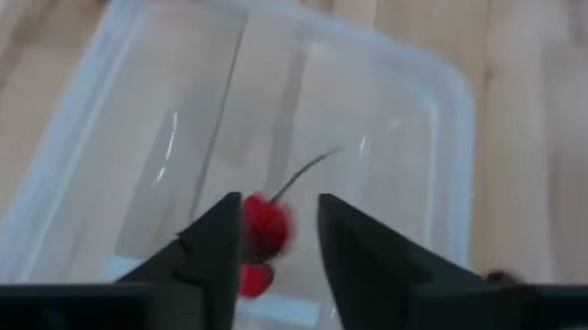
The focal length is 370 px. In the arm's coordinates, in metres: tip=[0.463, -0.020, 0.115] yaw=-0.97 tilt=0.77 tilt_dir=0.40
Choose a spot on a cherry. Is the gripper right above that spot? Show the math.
Cherry: pixel (265, 225)
Where the gripper would land: (269, 218)
Error right in the image ≈ -0.002 m
Error up in the image ≈ -0.002 m
Image right, in the arm's axes = (cos(yaw), sin(yaw)) = (cos(-0.97), sin(-0.97)) = (0.565, -0.825)
Image up, in the arm's axes = (-sin(yaw), cos(yaw)) = (0.825, 0.565)
Move = error right · image right + error up · image up = -0.002 · (0.565, -0.825) + (-0.002) · (0.825, 0.565) = (-0.003, 0.001) m
New position = tip + move = (0.463, -0.020) + (-0.003, 0.001) = (0.460, -0.019) m
Length of the move = √((-0.003)² + 0.001²) = 0.003 m
Lined up (within 0.02 m)? 0.003 < 0.02, so yes
